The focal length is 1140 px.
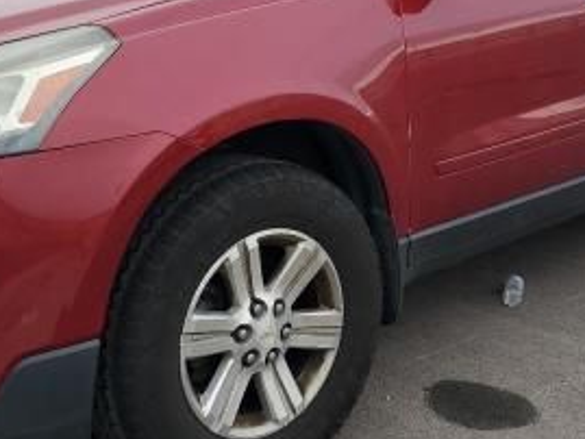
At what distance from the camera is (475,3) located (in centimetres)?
308

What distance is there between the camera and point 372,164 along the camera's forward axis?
2873 millimetres

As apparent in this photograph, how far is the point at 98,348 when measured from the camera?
92.7 inches

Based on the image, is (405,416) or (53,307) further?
(405,416)

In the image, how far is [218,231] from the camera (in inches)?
96.6

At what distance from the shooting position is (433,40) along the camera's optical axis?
117 inches

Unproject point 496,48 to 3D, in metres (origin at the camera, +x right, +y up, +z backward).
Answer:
(0.57, 0.48, -3.16)

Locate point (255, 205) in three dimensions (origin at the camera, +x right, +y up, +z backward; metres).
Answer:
(-0.08, 0.03, -2.53)

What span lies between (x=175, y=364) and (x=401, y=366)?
118 cm

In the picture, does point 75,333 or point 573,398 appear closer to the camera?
point 75,333

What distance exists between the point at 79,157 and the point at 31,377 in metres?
0.45

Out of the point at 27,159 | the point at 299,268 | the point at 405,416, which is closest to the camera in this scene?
the point at 27,159

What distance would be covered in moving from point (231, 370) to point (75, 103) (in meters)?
0.73

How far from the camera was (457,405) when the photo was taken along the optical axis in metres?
3.22

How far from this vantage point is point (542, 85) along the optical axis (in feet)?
11.0

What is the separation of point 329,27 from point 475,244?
939 millimetres

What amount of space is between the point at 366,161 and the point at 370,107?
0.15 metres

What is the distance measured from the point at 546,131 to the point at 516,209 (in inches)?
10.0

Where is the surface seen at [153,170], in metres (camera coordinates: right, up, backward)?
(-0.29, 0.10, -2.33)

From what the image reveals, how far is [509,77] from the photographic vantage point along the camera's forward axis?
127 inches

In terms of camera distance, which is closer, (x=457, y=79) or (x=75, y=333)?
(x=75, y=333)

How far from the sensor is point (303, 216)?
2636mm

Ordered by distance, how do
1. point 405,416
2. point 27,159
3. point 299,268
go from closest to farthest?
1. point 27,159
2. point 299,268
3. point 405,416
